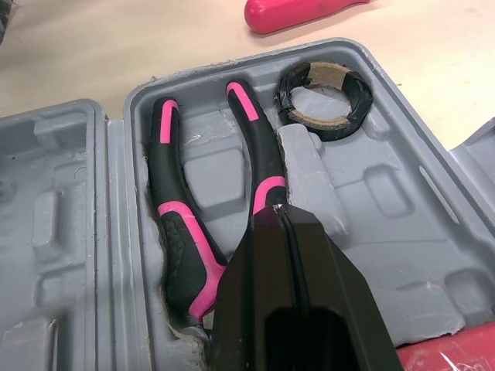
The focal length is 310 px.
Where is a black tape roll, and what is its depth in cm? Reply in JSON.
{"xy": [308, 73], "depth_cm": 15.4}
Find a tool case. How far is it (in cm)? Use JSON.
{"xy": [93, 245], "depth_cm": 11.0}
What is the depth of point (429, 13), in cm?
21.0
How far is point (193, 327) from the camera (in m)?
0.099
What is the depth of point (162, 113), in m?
0.141
